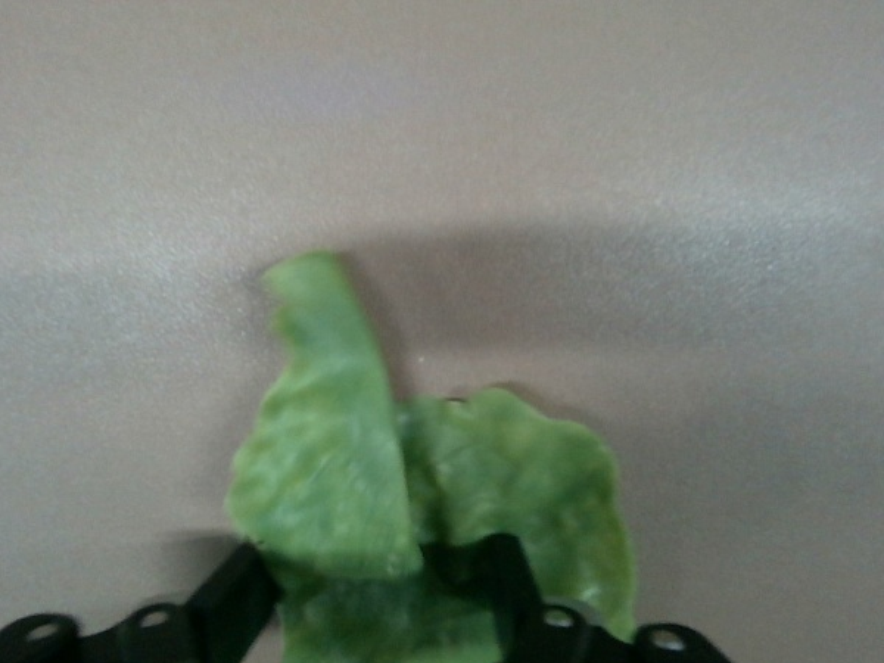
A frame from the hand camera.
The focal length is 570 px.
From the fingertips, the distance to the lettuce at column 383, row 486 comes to 4.6 cm.
